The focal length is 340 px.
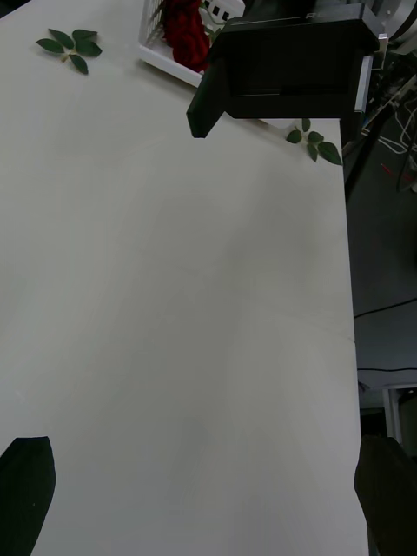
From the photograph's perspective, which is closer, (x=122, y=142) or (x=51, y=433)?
(x=51, y=433)

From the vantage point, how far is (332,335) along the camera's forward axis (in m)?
0.51

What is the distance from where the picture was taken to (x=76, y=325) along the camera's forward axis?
0.37 metres

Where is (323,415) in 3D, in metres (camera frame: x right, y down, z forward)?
(0.150, 0.177, 0.434)

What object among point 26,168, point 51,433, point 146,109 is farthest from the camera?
point 146,109

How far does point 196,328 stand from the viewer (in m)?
0.43

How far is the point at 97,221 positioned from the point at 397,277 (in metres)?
1.96

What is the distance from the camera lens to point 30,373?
330mm

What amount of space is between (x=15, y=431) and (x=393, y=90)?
1.14 metres

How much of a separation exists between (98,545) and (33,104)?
22.34 inches

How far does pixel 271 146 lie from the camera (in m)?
0.71

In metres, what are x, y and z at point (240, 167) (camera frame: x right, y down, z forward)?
(0.063, -0.207, 0.633)

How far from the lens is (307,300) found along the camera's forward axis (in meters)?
0.53

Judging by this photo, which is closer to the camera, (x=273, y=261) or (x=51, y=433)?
(x=51, y=433)

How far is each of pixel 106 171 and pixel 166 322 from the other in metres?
0.25

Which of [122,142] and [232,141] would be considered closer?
[122,142]

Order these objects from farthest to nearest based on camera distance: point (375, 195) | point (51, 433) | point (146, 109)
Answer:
1. point (375, 195)
2. point (146, 109)
3. point (51, 433)

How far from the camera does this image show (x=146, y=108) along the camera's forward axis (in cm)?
61.5

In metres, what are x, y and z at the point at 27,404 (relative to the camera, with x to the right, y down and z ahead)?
(-0.168, 0.119, 0.317)

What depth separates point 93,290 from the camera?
39.9 centimetres

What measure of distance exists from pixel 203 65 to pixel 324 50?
572 mm

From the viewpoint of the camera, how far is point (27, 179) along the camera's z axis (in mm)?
441

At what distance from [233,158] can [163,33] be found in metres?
0.37
